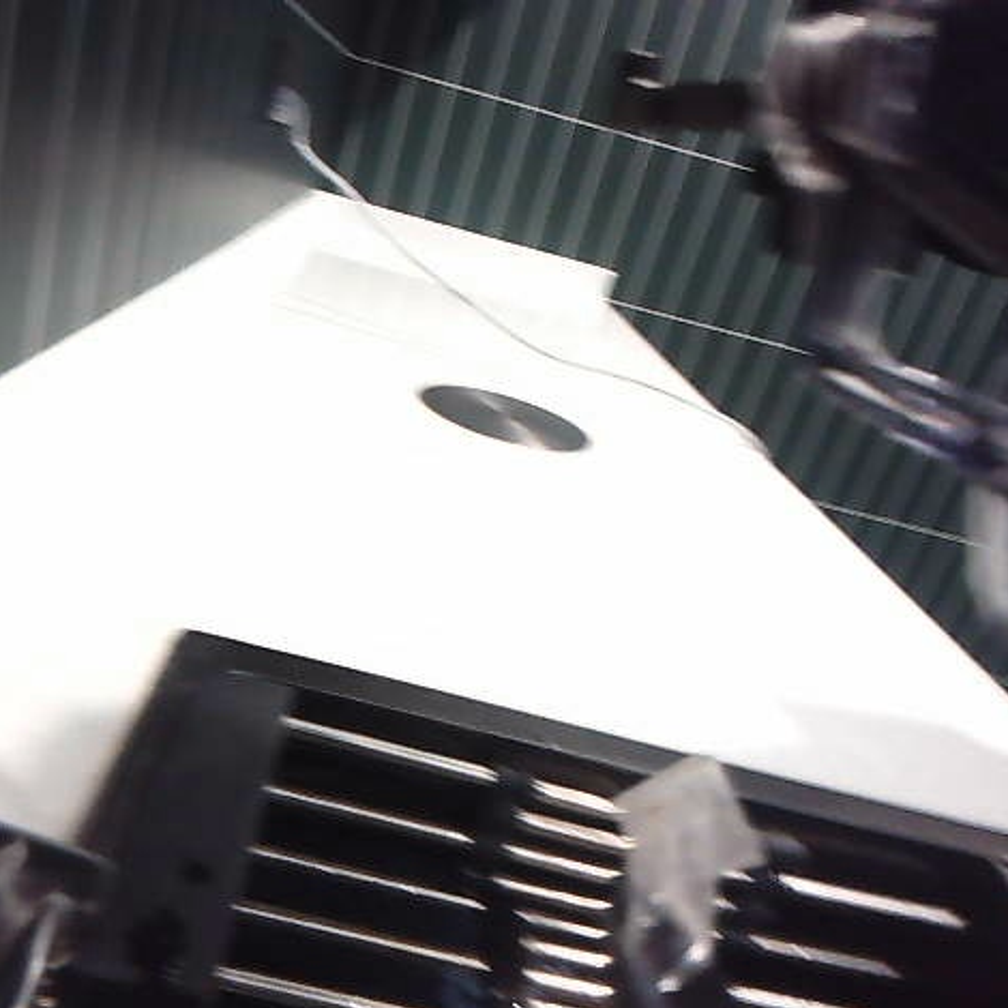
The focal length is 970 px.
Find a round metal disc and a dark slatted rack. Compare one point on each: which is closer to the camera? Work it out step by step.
Round metal disc: at (485, 412), depth ≈ 88.6 cm
Dark slatted rack: at (419, 863), depth ≈ 39.4 cm
Compare the depths: 39.4 < 88.6
Answer: dark slatted rack
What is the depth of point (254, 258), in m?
1.163
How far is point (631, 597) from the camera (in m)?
0.577
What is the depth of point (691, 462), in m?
0.909
